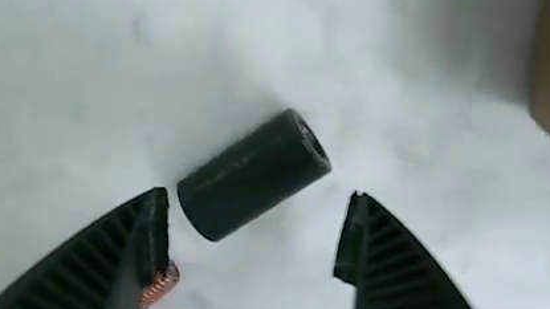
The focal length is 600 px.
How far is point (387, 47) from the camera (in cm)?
13.4
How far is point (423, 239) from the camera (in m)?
0.15
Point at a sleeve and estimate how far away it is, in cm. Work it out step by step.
Pixel: (252, 174)
Edge pixels: (231, 145), (271, 209)
Span in the image = √((271 - 231)² + (209 - 145)²) = 75 px
Real span ≈ 1.8 cm
Depth = focal length × real span / span in the image = 600 × 1.8 / 75 = 14.4 cm
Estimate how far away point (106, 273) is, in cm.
10.9
